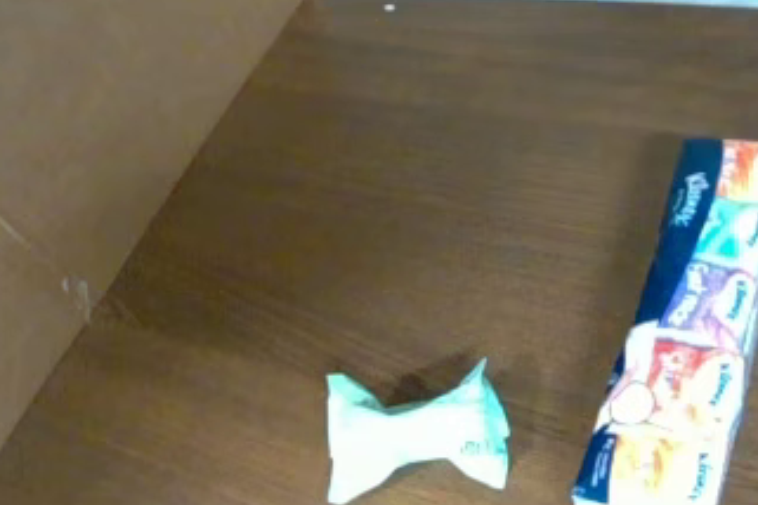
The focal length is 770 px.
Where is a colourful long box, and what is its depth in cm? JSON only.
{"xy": [648, 487], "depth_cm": 40.6}
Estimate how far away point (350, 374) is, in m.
0.56
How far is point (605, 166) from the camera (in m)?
0.59
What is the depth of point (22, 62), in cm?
55.4
